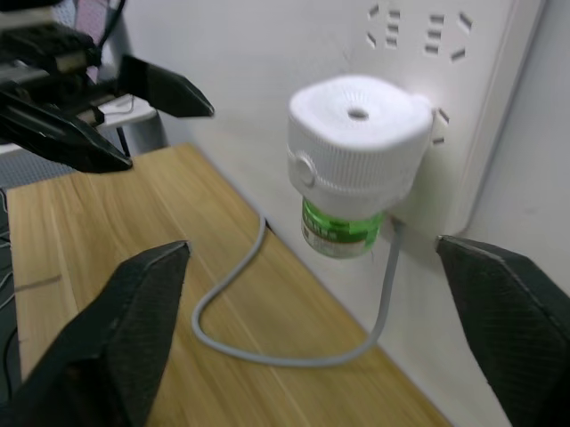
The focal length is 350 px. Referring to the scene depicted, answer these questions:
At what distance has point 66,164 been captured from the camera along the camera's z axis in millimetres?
170

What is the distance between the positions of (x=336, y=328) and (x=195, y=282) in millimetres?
162

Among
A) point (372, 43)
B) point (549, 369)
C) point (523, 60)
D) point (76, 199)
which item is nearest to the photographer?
point (549, 369)

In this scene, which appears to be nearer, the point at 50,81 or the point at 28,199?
the point at 50,81

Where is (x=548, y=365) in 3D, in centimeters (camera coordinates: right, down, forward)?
(4.7, 2.8, 6.2)

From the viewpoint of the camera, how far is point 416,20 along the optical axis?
15.7 cm

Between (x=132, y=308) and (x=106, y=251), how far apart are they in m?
0.415

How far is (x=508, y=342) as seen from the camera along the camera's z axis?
0.071m

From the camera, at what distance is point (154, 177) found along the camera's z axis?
0.564 m

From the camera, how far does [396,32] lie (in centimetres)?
16.8

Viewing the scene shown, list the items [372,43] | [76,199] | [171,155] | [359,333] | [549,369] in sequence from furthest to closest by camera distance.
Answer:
[171,155] > [76,199] > [359,333] > [372,43] > [549,369]

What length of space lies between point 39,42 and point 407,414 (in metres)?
0.364

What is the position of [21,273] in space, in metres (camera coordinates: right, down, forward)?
(-0.312, 0.071, 0.403)

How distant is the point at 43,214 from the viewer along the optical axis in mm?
491

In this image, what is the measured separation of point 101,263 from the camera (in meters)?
0.415

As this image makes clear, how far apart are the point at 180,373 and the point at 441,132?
0.285 meters

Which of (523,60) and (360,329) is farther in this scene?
(360,329)

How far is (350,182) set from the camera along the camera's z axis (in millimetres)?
142

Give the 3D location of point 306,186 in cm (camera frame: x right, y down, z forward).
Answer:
(0.9, -1.2, 15.7)

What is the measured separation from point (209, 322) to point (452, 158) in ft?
0.906

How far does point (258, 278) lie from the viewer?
1.289ft

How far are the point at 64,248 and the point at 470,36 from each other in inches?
18.80

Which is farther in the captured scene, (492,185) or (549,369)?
(492,185)
